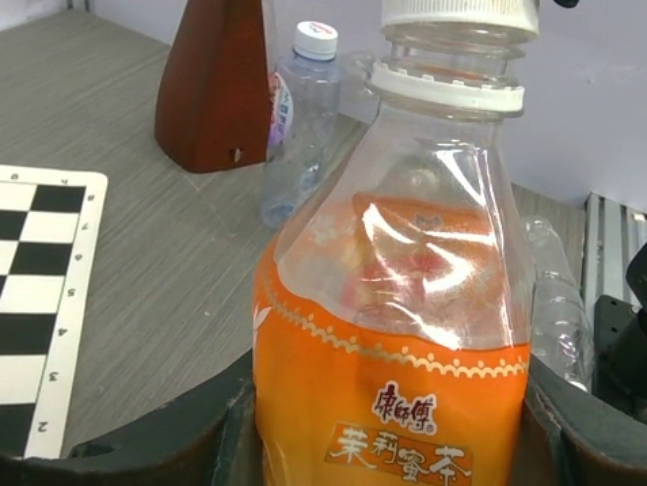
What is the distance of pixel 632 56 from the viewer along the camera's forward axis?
611 mm

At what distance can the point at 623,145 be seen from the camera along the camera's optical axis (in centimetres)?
66.5

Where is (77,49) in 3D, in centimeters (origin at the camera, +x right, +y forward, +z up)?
(-28.3, 73.6, 22.5)

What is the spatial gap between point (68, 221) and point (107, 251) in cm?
4.5

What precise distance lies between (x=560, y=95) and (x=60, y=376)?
580mm

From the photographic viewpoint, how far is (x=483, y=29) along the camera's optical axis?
0.099 m

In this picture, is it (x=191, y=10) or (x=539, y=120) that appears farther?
(x=539, y=120)

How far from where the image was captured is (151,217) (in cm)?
53.1

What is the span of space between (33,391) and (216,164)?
28.1 centimetres

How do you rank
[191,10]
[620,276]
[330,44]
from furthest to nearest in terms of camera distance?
1. [620,276]
2. [191,10]
3. [330,44]

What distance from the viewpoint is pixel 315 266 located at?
10.0cm

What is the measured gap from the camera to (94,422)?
37.7cm

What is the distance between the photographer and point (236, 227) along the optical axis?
0.542 meters

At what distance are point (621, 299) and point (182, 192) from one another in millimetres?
447

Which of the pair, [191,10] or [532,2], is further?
[191,10]

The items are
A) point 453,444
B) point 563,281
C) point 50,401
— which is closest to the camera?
point 453,444

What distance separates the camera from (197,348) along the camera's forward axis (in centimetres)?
43.3

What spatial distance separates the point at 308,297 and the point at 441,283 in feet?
0.072

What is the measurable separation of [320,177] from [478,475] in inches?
17.25

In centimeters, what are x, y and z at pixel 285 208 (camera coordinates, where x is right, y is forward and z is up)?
(-3.2, 53.0, 3.0)

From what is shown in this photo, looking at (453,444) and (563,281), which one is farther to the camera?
(563,281)

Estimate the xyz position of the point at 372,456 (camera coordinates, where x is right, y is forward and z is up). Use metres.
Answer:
(0.008, 0.092, -0.034)

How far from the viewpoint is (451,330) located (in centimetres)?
9.2
